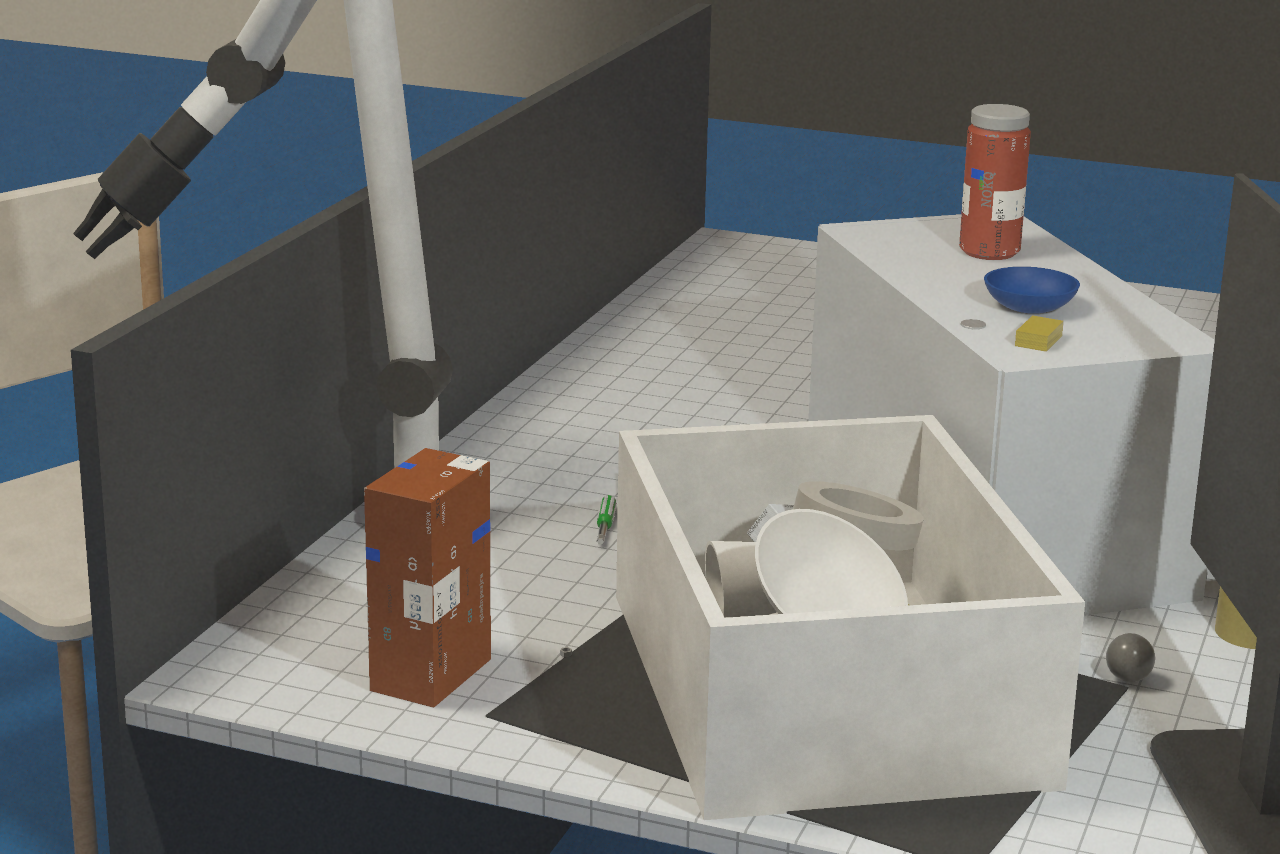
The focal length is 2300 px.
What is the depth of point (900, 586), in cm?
187.7
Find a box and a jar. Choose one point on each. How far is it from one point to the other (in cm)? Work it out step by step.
Box: pixel (428, 575), depth ≈ 192.1 cm
Jar: pixel (995, 181), depth ≈ 230.1 cm
Gap in the image plane ≈ 64.9 cm
Depth gap = 230.1 − 192.1 = 38.0 cm
Distance = √(gap in the image plane² + depth gap²) = √(64.9² + 38.0²) = 75.2 cm
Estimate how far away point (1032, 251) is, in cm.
236.8
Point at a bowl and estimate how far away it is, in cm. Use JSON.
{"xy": [823, 565], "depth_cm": 189.0}
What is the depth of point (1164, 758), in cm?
189.2
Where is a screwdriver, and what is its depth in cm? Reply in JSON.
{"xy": [605, 517], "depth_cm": 230.7}
